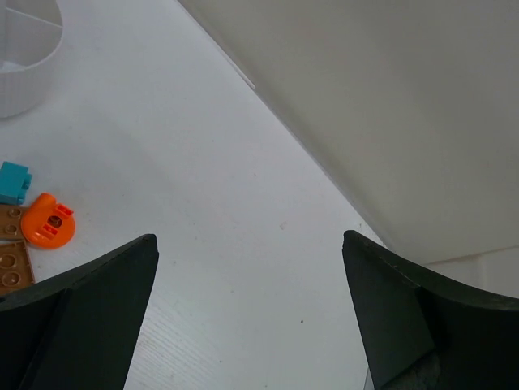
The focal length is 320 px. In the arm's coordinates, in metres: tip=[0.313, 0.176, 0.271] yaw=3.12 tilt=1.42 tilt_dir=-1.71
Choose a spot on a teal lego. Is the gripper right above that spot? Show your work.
Teal lego: at (15, 176)
Where the gripper would land: (107, 312)
Gap right in the picture ≈ -0.111 m
Gap up in the picture ≈ 0.101 m
Picture right, in the arm's axes = (cos(yaw), sin(yaw)) = (cos(3.12), sin(3.12)) = (-1.000, 0.022)
Picture up, in the arm's axes = (-sin(yaw), cos(yaw)) = (-0.022, -1.000)
Move = gap right * picture right + gap up * picture up = -0.111 * (-1.000, 0.022) + 0.101 * (-0.022, -1.000) = (0.109, -0.103) m
New position = tip + move = (0.313, 0.176) + (0.109, -0.103) = (0.422, 0.073) m
Distance to move = sqrt(0.109^2 + (-0.103)^2) = 0.150 m
Lined up (within 0.02 m)? 0.150 >= 0.02, so no
